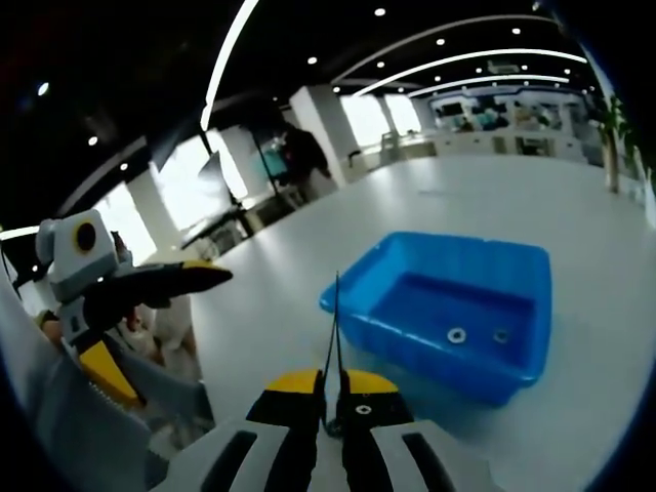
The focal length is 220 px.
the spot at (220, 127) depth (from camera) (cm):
310.9
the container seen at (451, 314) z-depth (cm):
17.0
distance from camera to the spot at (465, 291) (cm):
18.0
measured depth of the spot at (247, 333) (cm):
26.0
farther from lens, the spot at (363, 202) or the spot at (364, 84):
spot at (364, 84)
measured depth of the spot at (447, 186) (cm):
47.3
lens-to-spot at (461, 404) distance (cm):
10.3
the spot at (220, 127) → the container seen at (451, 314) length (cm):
446.0
